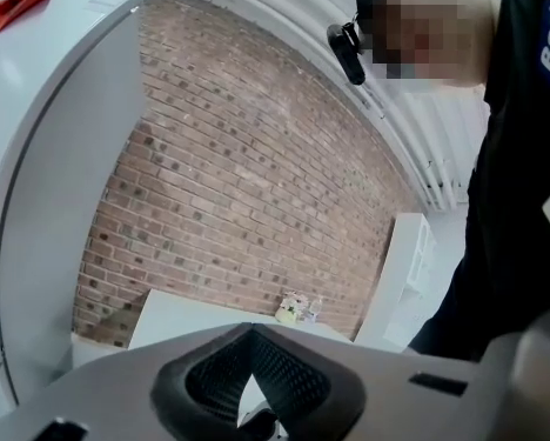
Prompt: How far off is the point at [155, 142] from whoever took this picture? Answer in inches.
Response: The point at [155, 142] sits about 27.2 in away.

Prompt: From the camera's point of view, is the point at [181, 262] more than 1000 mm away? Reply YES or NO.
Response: NO

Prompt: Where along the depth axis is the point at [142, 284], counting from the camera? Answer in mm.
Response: Roughly 660 mm from the viewpoint.

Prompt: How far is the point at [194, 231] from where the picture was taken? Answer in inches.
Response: 31.2 in or so.

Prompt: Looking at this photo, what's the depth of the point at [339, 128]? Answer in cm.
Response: About 132.8 cm.

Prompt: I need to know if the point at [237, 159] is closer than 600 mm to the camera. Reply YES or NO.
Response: NO

